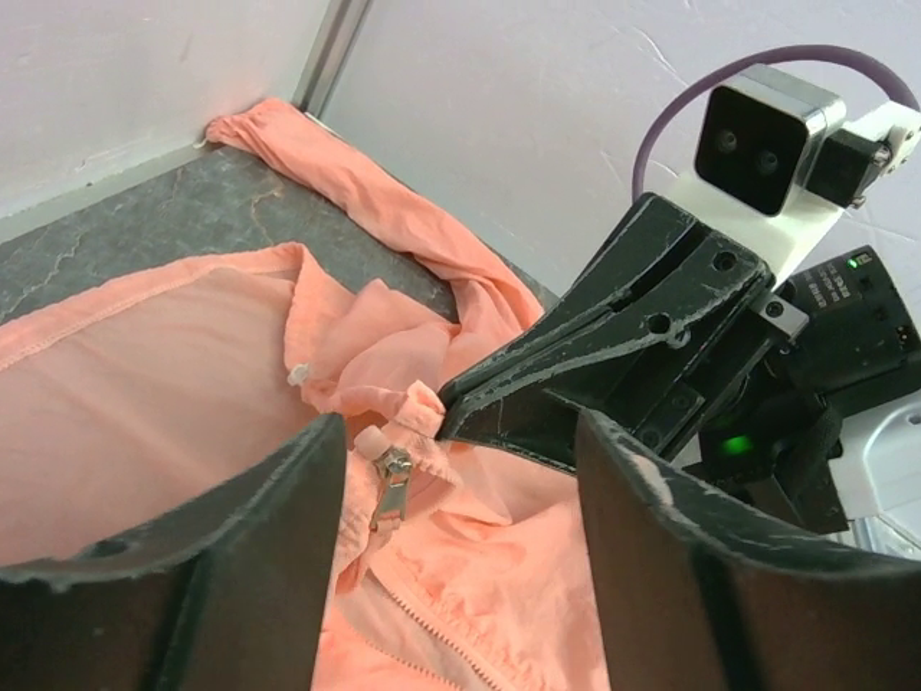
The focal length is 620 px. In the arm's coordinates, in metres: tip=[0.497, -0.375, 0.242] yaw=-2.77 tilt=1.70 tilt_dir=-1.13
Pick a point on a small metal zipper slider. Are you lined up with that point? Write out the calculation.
Small metal zipper slider: at (392, 464)
Spot straight below the gripper: (377, 530)
Gap right in the image ~ -0.003 m
Gap up in the image ~ 0.014 m
Image right, in the arm's axes = (cos(yaw), sin(yaw)) = (cos(-2.77), sin(-2.77)) = (-0.932, -0.363)
Image up, in the arm's axes = (-sin(yaw), cos(yaw)) = (0.363, -0.932)
Move = gap right * image right + gap up * image up = -0.003 * (-0.932, -0.363) + 0.014 * (0.363, -0.932) = (0.008, -0.012) m
Goal = tip + move = (0.497, -0.375) + (0.008, -0.012) = (0.505, -0.387) m
Distance to move = sqrt(0.008**2 + (-0.012)**2) = 0.014 m
Lined up (within 0.02 m)? 0.014 < 0.02, so yes
